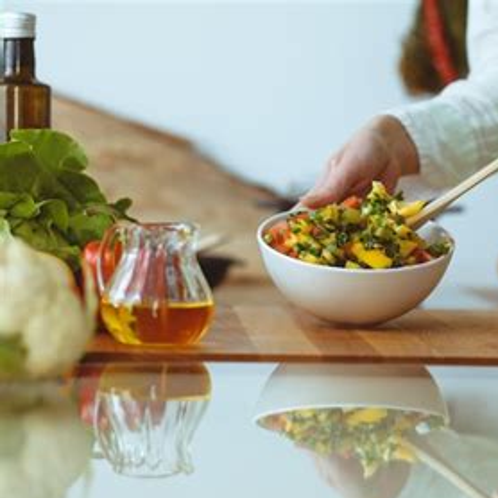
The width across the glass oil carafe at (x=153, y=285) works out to 0.10m.
